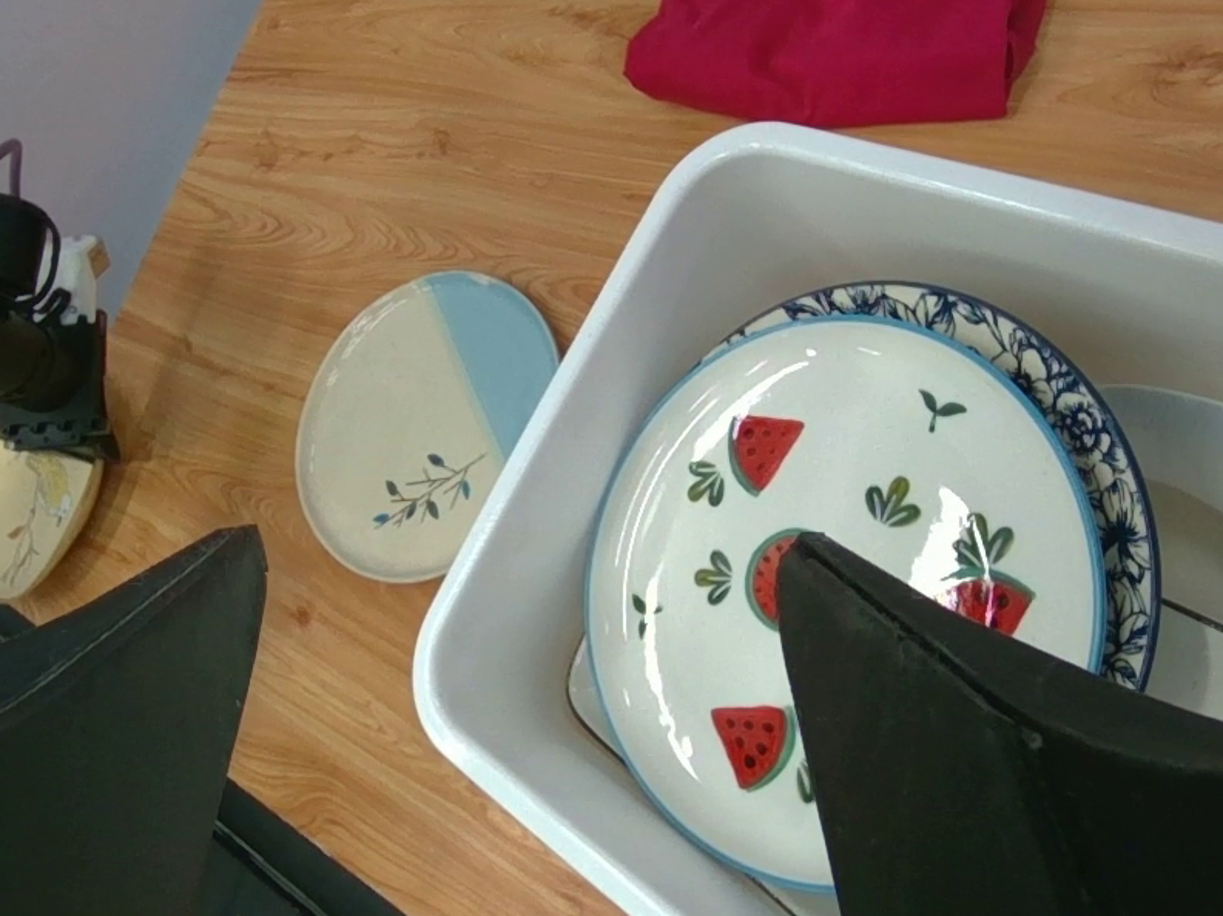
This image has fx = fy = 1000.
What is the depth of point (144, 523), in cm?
77.5
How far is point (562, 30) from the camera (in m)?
0.70
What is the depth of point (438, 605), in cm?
40.2
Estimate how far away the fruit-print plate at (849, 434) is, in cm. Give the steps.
Actual span ~ 20.2 cm
Edge pixels: (619, 746), (1034, 405)
Span in pixels = sqrt((1034 - 619)**2 + (746 - 405)**2) = 537 px
Distance = focal length * actual span / span in pixels = 1000 * 20.2 / 537 = 37.6 cm
